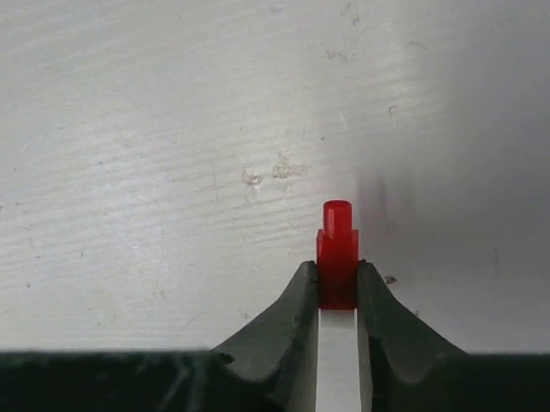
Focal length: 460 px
The spot at pixel (63,339) or the red cap @ (337,249), farther from camera? Answer: The spot at pixel (63,339) sits farther back.
If you measured straight from the spot at pixel (87,133) to the red cap @ (337,249) with a ruler, what would you get? Answer: Estimated: 4.4 in.
At what distance from the camera does the spot at pixel (264,142) appear? Answer: Maybe 6.4 in.
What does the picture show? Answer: Dark gripper fingers hold a small red object above a scuffed, pale surface.
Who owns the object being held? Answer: Can't tell from the photo.
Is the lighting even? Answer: No, the right side is shadowed.
Which is further into the scene, the spot at pixel (318,98) or the spot at pixel (46,336)? Answer: The more distant is the spot at pixel (46,336).
